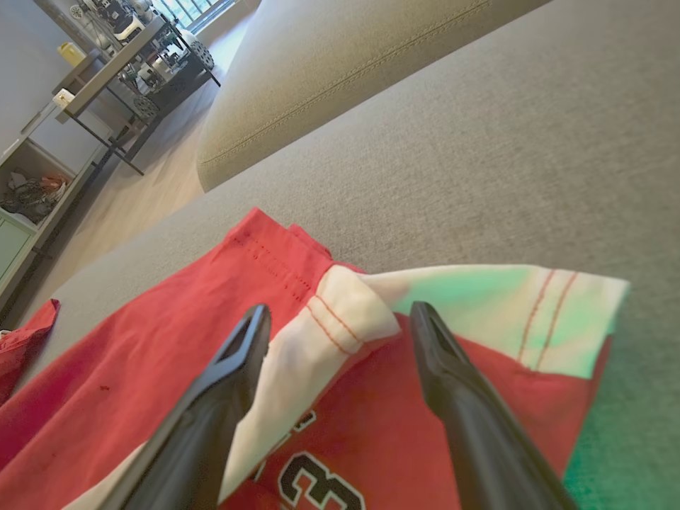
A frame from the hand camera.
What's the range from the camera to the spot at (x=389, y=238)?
That's 16.0 centimetres.
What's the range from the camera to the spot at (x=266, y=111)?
That's 48.3 centimetres.
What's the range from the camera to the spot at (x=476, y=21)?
That's 38.5 centimetres.
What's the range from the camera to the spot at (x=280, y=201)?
That's 23.6 centimetres.
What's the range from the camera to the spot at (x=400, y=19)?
That's 41.4 centimetres.
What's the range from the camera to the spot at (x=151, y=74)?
That's 264.2 centimetres.
